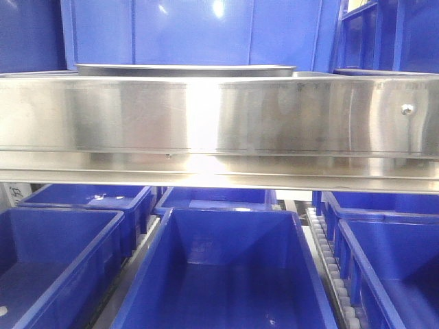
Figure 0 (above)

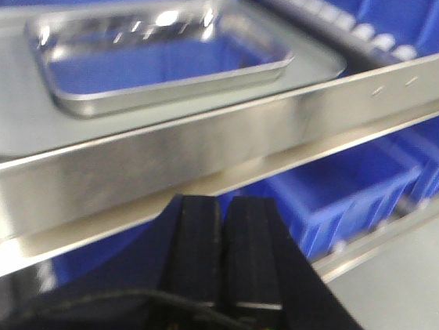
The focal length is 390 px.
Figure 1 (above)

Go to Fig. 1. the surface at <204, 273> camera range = 8.2cm
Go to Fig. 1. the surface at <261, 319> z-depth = 7.4cm
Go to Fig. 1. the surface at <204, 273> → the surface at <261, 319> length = 1.5cm
